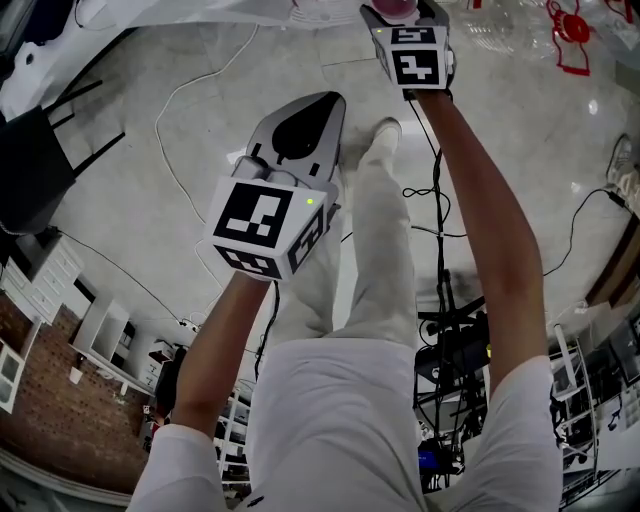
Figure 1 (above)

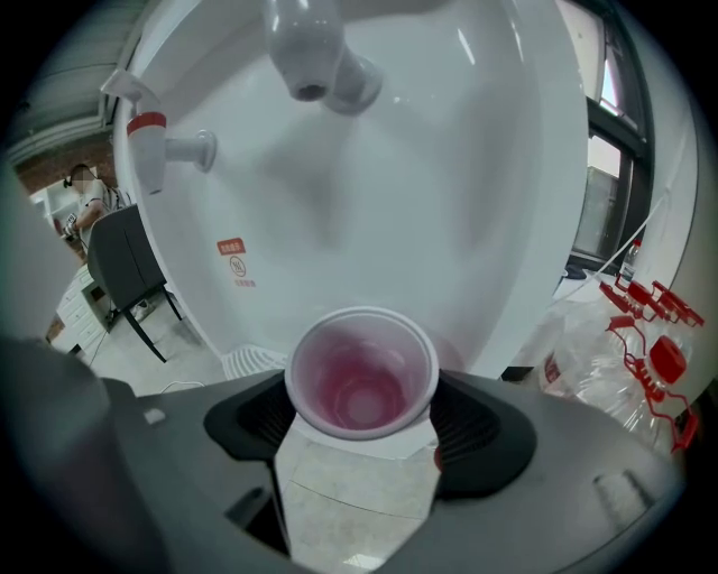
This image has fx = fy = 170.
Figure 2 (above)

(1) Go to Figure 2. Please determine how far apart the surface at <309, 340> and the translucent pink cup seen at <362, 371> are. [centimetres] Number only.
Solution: 3.9
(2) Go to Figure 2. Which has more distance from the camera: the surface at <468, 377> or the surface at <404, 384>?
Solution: surface at <404, 384>
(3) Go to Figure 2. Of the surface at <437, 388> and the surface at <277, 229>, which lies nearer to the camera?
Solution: surface at <437, 388>
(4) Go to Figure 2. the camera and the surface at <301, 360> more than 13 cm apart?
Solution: No.
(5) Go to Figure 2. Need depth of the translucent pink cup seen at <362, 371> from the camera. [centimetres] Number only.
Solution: 9.5
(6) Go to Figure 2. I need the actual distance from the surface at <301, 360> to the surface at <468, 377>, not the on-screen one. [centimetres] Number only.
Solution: 7.8
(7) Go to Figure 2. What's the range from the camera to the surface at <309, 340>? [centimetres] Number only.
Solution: 8.1
